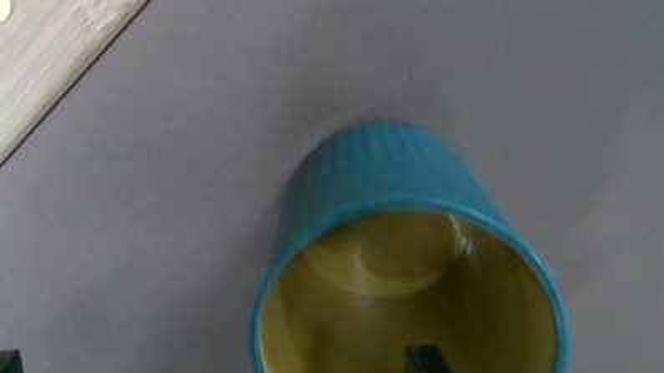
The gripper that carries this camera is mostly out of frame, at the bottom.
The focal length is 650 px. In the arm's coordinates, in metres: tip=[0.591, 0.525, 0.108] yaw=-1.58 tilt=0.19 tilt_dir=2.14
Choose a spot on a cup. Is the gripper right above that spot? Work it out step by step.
Cup: pixel (397, 255)
Going straight down, the gripper lands at: (270, 212)
Offset right in the picture: about 0.051 m
Offset up in the picture: about -0.017 m
Picture right, in the arm's axes = (cos(yaw), sin(yaw)) = (cos(-1.58), sin(-1.58)) = (-0.009, -1.000)
Picture up, in the arm's axes = (-sin(yaw), cos(yaw)) = (1.000, -0.009)
Move = offset right * picture right + offset up * picture up = 0.051 * (-0.009, -1.000) + (-0.017) * (1.000, -0.009) = (-0.017, -0.051) m
New position = tip + move = (0.591, 0.525) + (-0.017, -0.051) = (0.574, 0.474) m
Length of the move = sqrt((-0.017)^2 + (-0.051)^2) = 0.054 m
Lined up (within 0.02 m)? 0.054 >= 0.02, so no
